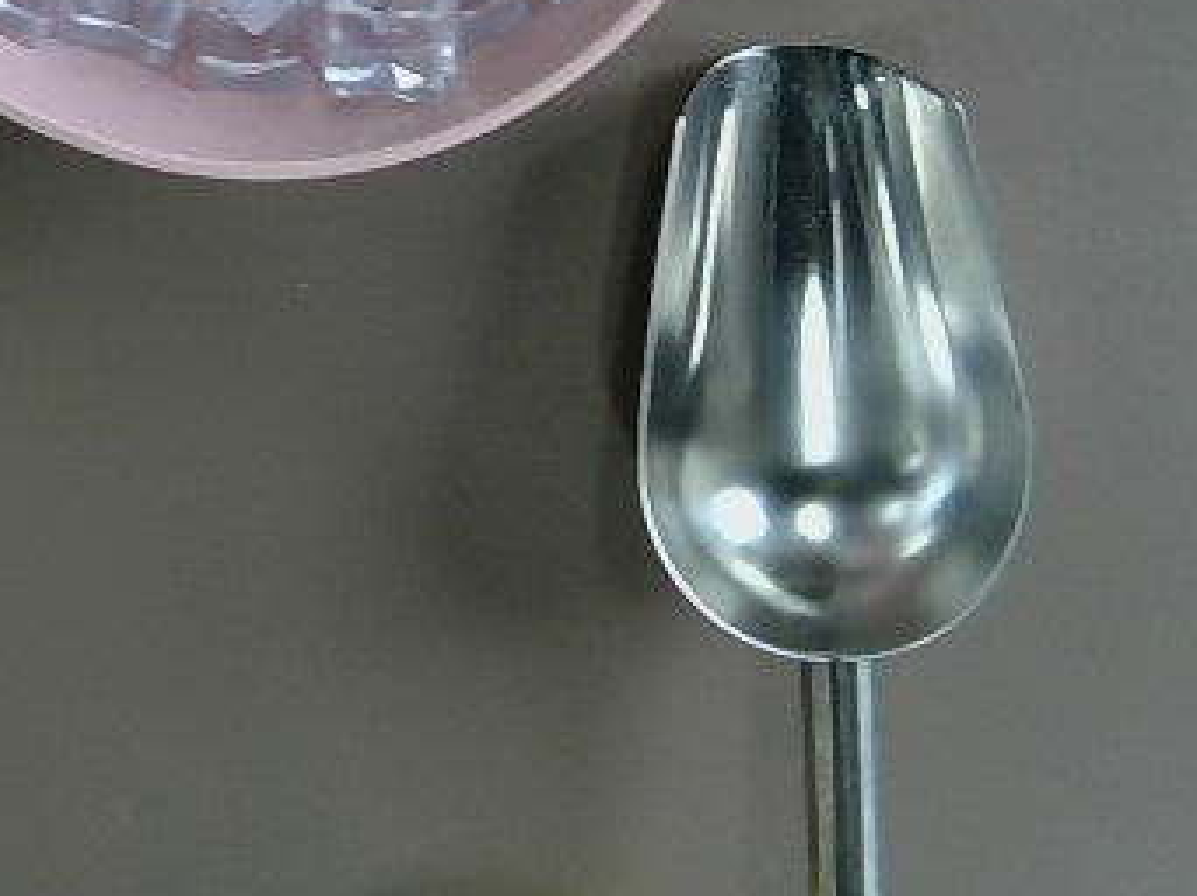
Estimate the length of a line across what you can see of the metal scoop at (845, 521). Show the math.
Actual size ≈ 9.0 cm
Opposite edges: (649, 521), (1016, 521)
Size in pixels = 1016 − 649 = 367 px
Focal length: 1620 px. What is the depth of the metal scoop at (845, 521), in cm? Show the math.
Distance from the camera = focal length × actual size / size in pixels = 1620 × 9.0 / 367 = 39.7 cm
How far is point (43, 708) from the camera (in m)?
0.437
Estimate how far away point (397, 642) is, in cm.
44.1
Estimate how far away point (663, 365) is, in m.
0.396
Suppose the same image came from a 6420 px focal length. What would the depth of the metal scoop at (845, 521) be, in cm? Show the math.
Distance from the camera = focal length × actual size / size in pixels = 6420 × 9.0 / 367 = 157.4 cm
